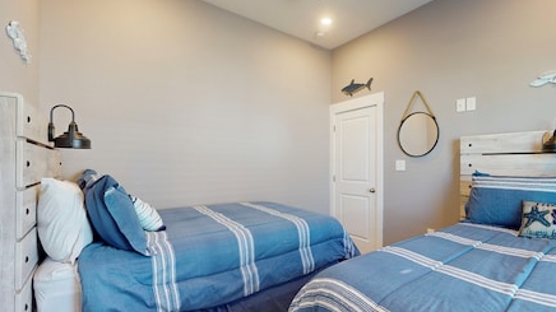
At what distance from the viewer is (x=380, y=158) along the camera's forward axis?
3.12 meters

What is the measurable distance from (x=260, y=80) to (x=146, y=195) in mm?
1709

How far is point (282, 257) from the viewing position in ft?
6.04

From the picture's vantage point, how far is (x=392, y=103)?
3007mm

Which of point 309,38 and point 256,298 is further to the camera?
point 309,38

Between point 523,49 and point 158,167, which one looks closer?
point 523,49

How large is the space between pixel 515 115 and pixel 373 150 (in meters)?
1.53

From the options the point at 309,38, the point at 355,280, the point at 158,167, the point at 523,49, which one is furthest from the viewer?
the point at 309,38

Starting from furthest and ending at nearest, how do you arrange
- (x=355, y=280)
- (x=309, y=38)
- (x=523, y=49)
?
(x=309, y=38) > (x=523, y=49) > (x=355, y=280)

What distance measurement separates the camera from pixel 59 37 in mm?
2551

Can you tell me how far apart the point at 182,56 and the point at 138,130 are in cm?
85

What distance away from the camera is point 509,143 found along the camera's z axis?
6.21 ft

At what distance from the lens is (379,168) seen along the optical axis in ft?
10.3

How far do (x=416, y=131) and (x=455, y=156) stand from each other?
0.50 meters

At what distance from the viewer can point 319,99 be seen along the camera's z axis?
3.85 m

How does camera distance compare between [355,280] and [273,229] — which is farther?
[273,229]

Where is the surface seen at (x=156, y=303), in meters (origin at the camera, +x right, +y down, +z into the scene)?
(-0.57, 0.73, 1.51)

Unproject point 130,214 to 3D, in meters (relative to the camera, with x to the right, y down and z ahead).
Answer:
(-0.74, 0.31, 1.64)

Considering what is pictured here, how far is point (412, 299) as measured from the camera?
32.1 inches

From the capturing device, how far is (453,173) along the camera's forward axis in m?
2.36

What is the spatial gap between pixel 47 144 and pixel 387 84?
117 inches

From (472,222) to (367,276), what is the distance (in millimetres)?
1297

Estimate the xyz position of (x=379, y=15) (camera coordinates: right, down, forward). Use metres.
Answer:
(1.15, -1.56, 2.92)
